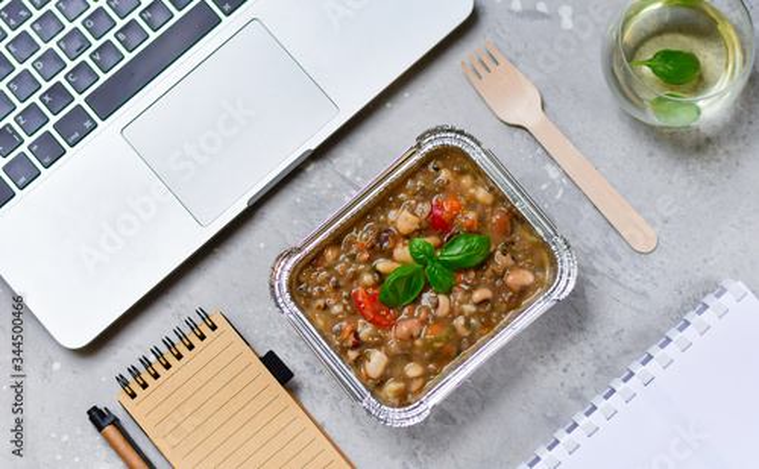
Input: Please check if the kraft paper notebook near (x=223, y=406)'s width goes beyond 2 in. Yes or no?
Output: yes
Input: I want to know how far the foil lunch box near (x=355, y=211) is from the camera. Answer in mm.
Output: 725
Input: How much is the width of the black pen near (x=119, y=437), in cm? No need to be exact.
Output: 1
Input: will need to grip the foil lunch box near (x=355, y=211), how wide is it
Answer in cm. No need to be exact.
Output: 12
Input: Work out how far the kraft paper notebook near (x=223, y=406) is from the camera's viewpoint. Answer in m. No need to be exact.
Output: 0.74
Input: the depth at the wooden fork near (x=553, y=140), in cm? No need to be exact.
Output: 74
